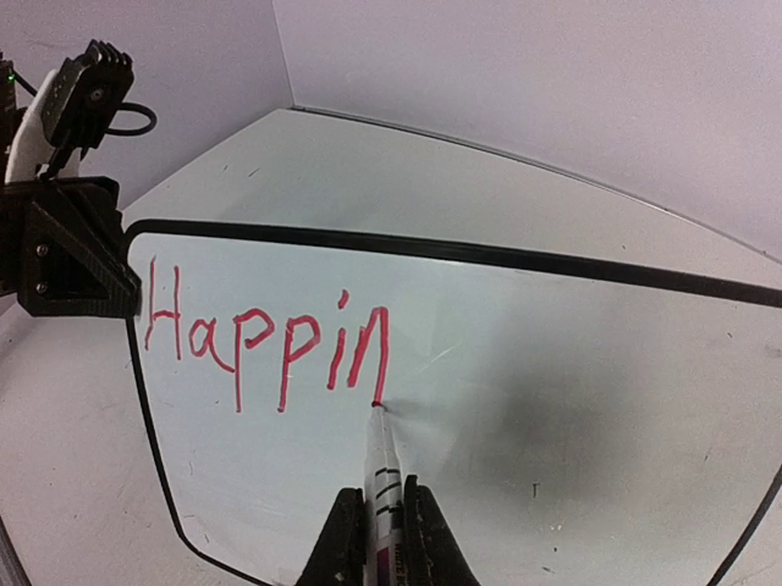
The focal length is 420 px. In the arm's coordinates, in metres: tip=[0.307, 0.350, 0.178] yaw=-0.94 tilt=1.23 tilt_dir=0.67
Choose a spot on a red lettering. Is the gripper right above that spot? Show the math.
Red lettering: pixel (288, 357)
Spot straight below the gripper: (416, 575)
Error right in the image: about -0.039 m
Error up in the image: about 0.061 m
Image right, in the arm's axes = (cos(yaw), sin(yaw)) = (cos(-0.94), sin(-0.94)) = (0.590, -0.808)
Image up, in the arm's axes = (-sin(yaw), cos(yaw)) = (0.808, 0.590)
Move = error right * image right + error up * image up = -0.039 * (0.590, -0.808) + 0.061 * (0.808, 0.590) = (0.026, 0.068) m
New position = tip + move = (0.307, 0.350) + (0.026, 0.068) = (0.333, 0.418) m
Length of the move = sqrt(0.026^2 + 0.068^2) = 0.073 m
Lined up (within 0.02 m)? 0.073 >= 0.02, so no
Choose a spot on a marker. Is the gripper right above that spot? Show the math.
Marker: pixel (386, 570)
Spot straight below the gripper: (416, 575)
Error right in the image: about 0.002 m
Error up in the image: about -0.020 m
Image right, in the arm's axes = (cos(yaw), sin(yaw)) = (cos(-0.94), sin(-0.94)) = (0.590, -0.808)
Image up, in the arm's axes = (-sin(yaw), cos(yaw)) = (0.808, 0.590)
Move = error right * image right + error up * image up = 0.002 * (0.590, -0.808) + (-0.020) * (0.808, 0.590) = (-0.015, -0.013) m
New position = tip + move = (0.307, 0.350) + (-0.015, -0.013) = (0.292, 0.337) m
Length of the move = sqrt((-0.015)^2 + (-0.013)^2) = 0.01985 m
Lined up (within 0.02 m)? 0.01985 < 0.02, so yes
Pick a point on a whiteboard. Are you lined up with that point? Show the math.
Whiteboard: pixel (588, 421)
Spot straight below the gripper: (416, 575)
Error right in the image: about 0.063 m
Error up in the image: about 0.026 m
Image right, in the arm's axes = (cos(yaw), sin(yaw)) = (cos(-0.94), sin(-0.94)) = (0.590, -0.808)
Image up, in the arm's axes = (-sin(yaw), cos(yaw)) = (0.808, 0.590)
Move = error right * image right + error up * image up = 0.063 * (0.590, -0.808) + 0.026 * (0.808, 0.590) = (0.058, -0.036) m
New position = tip + move = (0.307, 0.350) + (0.058, -0.036) = (0.365, 0.314) m
Length of the move = sqrt(0.058^2 + (-0.036)^2) = 0.068 m
Lined up (within 0.02 m)? 0.068 >= 0.02, so no
